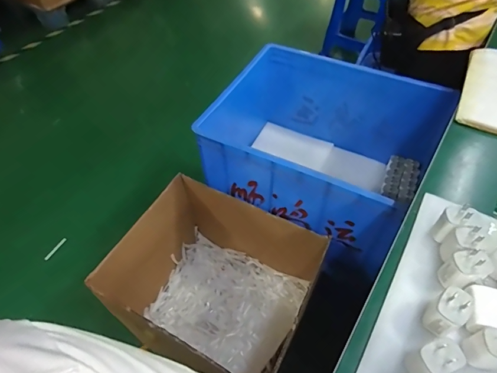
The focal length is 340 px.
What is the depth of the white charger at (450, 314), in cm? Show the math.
Edges: (427, 330), (468, 293)
True size: about 6.0 cm
Size in the image = sqrt((468 - 427)^2 + (330 - 293)^2) = 55 px
Distance = focal length * true size / size in the image = 340 * 6.0 / 55 = 37.1 cm
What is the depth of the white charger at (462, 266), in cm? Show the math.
Edges: (438, 279), (488, 256)
True size: about 6.5 cm
Size in the image = sqrt((488 - 438)^2 + (279 - 256)^2) = 55 px
Distance = focal length * true size / size in the image = 340 * 6.5 / 55 = 40.2 cm
